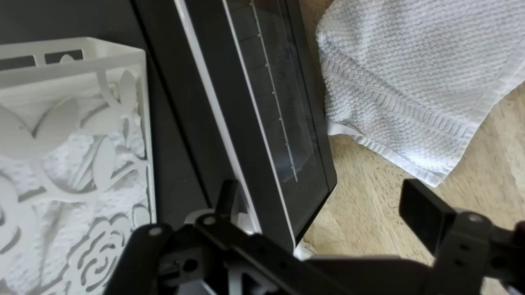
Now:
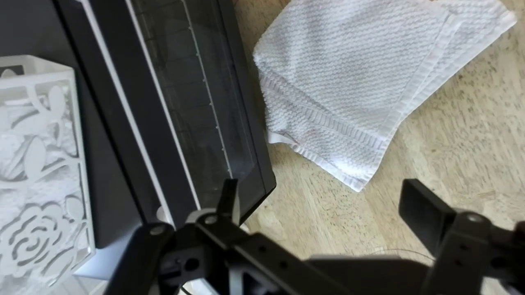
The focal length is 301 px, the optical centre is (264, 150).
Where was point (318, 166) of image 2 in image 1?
[385, 159]
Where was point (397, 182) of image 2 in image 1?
[483, 175]
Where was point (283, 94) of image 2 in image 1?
[348, 78]
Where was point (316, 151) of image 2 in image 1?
[384, 142]
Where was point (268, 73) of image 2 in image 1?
[334, 55]
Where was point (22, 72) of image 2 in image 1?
[81, 58]
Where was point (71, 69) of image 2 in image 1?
[142, 50]
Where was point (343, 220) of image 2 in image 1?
hidden
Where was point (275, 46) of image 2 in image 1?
[342, 22]
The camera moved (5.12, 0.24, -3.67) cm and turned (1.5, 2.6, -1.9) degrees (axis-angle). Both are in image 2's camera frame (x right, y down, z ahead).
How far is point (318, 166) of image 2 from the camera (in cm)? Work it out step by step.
Same point in image 1: (385, 159)
Lens distortion: small
Corrected for the turn = (385, 159) rotated by (-1.5, -2.6, 1.9) degrees = (369, 170)
Parallax in x = 369 − 318 = 51 px
Pixels from centre = 369 − 264 = 105 px
Depth = (focal length × move right − pixels from centre × move ahead) / parallax = (301 × 5.12 − 105 × (-3.67)) / 51 = (1541.12 − (-385.35)) / 51 = 1926.47 / 51 = 37.8 cm
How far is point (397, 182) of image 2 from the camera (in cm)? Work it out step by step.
Same point in image 1: (483, 175)
Lens distortion: small
Corrected for the turn = (483, 175) rotated by (-1.5, -2.6, 1.9) degrees = (462, 189)
Parallax in x = 462 − 397 = 65 px
Pixels from centre = 462 − 264 = 198 px
Depth = (focal length × move right − pixels from centre × move ahead) / parallax = (301 × 5.12 − 198 × (-3.67)) / 65 = (1541.12 − (-726.66)) / 65 = 2267.78 / 65 = 34.9 cm
